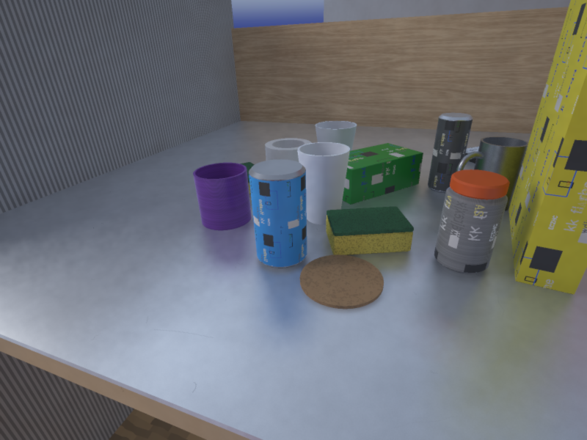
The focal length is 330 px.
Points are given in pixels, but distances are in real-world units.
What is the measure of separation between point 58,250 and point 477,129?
1099mm

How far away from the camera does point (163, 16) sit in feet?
2.838

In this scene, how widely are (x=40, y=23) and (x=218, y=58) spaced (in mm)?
576

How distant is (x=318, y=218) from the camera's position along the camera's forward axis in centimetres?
50.4

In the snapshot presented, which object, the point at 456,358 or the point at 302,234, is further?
the point at 302,234

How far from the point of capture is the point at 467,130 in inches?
21.65

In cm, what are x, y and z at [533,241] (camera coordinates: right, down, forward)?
(25.2, 2.3, 34.8)

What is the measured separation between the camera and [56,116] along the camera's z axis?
64.9 centimetres

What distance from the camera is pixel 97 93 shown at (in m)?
0.722

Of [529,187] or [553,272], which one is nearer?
[553,272]

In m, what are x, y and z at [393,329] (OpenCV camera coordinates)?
(0.096, 0.105, 0.316)

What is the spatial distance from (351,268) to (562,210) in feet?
0.718

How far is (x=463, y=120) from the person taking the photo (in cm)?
53.9

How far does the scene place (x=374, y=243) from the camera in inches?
16.70

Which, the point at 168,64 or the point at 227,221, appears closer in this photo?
the point at 227,221

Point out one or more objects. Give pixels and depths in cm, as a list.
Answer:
- box (380, 171): 57.6 cm
- mug (223, 195): 47.8 cm
- coaster (341, 281): 37.7 cm
- can (448, 149): 56.4 cm

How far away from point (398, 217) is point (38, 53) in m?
0.698

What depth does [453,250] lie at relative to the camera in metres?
0.378
